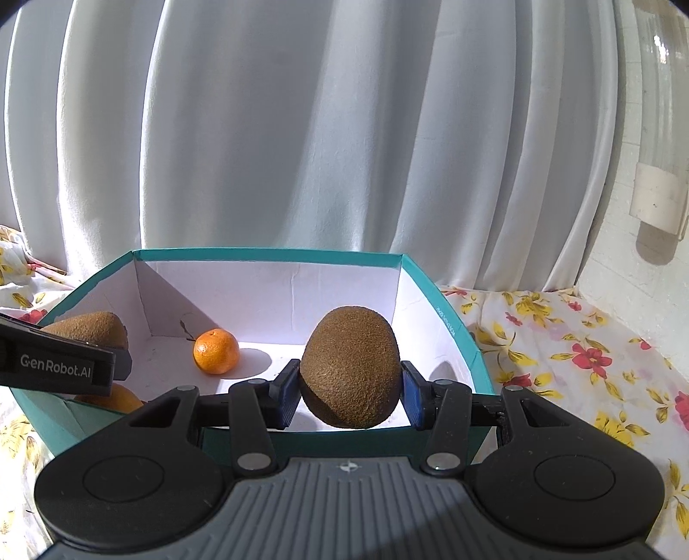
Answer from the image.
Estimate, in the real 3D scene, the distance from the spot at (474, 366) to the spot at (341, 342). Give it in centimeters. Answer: The spot at (341, 342) lies at a distance from the spot at (474, 366) of about 8.5 centimeters.
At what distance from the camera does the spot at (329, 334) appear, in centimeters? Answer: From where the picture was taken, the spot at (329, 334) is about 13.0 centimeters away.
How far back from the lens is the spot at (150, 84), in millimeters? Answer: Looking through the camera, the spot at (150, 84) is about 265 millimeters away.
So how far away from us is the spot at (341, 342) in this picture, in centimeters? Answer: The spot at (341, 342) sits 12.5 centimeters from the camera.
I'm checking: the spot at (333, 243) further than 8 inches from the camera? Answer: Yes
